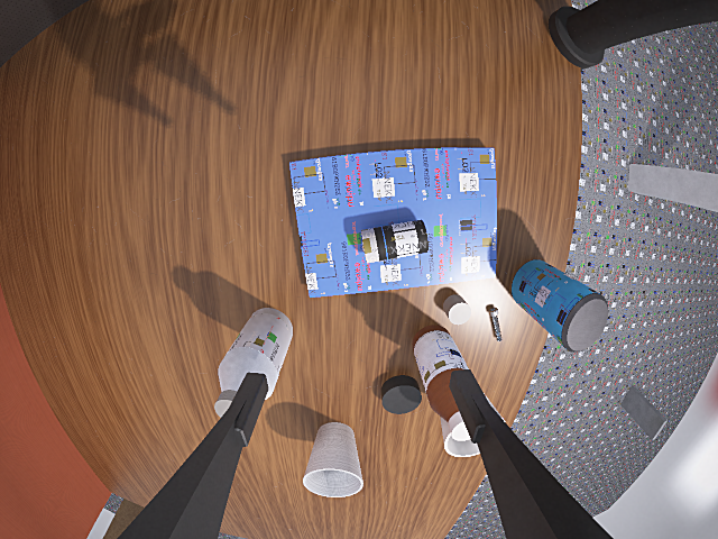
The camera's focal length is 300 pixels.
From the hand's current position, the book is to the right.
From the hand's current position, the bottle at [436, 374] is to the right.
From the hand's current position, the can at [560, 304] is to the right.
From the hand's current position, the battery is to the right.
From the hand's current position, the cylinder at [401, 394] is to the right.
From the hand's current position, the cylinder at [457, 309] is to the right.
The arm's lateral step to align the jaws with the bottle at [255, 354] is 9.6 cm left.
Measured against the bolt and the spot at pixel [424, 344], the gripper tips sit closer to the spot at pixel [424, 344].
